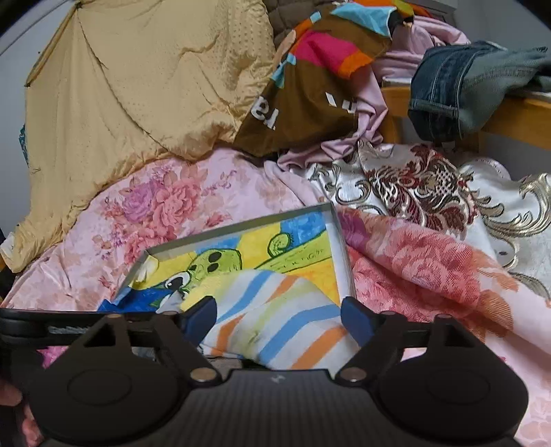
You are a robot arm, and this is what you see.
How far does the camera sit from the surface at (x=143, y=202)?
59.7 centimetres
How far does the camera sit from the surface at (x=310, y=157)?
48.6 centimetres
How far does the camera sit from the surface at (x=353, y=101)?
41.1 centimetres
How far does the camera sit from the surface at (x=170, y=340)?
6.9 centimetres
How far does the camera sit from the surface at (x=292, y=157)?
50.1 centimetres
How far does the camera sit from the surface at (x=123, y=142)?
66.7 centimetres
